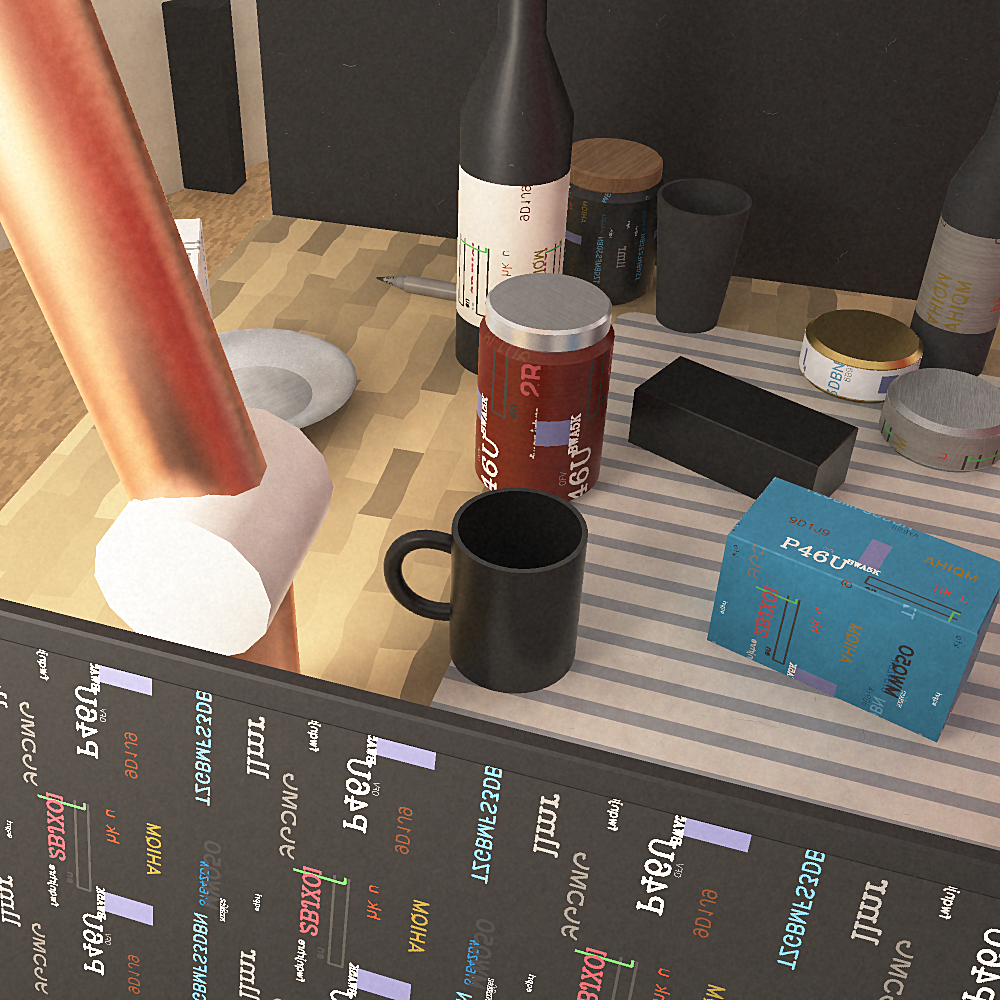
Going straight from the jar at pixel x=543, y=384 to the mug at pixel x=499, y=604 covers 161 mm.
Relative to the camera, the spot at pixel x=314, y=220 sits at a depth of 1101 mm.
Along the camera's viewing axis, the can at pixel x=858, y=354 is 875 mm out.
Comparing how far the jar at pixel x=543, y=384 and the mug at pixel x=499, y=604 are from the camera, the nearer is the mug.
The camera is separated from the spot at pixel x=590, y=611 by 700 mm.
